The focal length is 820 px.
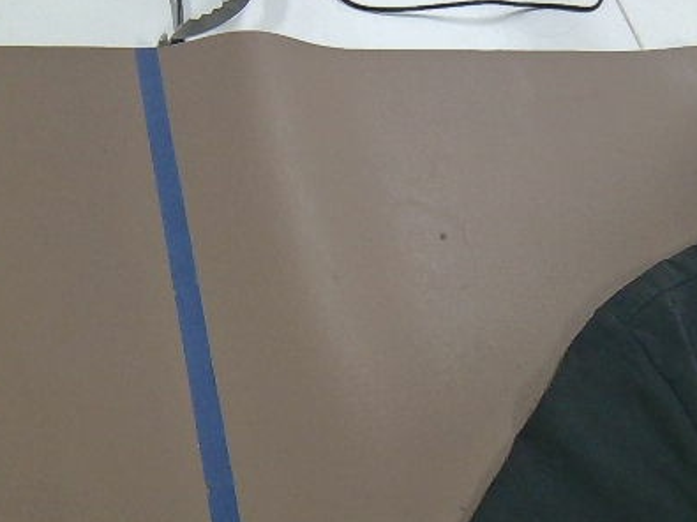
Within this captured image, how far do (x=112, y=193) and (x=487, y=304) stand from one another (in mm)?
170

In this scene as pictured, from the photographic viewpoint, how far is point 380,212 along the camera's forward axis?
1.247 ft

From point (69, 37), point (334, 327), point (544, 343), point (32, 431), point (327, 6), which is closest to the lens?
point (32, 431)

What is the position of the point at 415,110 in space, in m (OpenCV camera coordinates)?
(0.034, -0.077, 0.419)

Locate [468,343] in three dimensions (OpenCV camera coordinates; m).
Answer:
(0.053, 0.036, 0.356)

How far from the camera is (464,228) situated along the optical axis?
388 millimetres

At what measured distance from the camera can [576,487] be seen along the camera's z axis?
328 mm

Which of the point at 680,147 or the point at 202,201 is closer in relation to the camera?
the point at 202,201

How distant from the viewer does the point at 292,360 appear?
33.1 cm

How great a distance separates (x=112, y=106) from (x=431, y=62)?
167 mm

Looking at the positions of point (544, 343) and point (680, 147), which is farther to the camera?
point (680, 147)

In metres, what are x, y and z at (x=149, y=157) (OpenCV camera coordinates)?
(-0.086, -0.045, 0.365)

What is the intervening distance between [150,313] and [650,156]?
0.923 ft

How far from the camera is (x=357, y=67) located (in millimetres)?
423

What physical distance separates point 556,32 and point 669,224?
0.912ft

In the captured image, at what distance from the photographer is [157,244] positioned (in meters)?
0.344

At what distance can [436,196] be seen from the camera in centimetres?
39.3

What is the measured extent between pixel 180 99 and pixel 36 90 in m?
0.061

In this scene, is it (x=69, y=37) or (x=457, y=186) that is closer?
(x=457, y=186)

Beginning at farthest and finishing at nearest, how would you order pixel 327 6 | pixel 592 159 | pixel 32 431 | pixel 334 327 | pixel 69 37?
pixel 327 6 > pixel 69 37 > pixel 592 159 > pixel 334 327 > pixel 32 431

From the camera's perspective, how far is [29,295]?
32.0 cm

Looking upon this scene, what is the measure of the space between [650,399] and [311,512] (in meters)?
0.160

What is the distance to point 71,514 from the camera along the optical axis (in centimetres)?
28.3
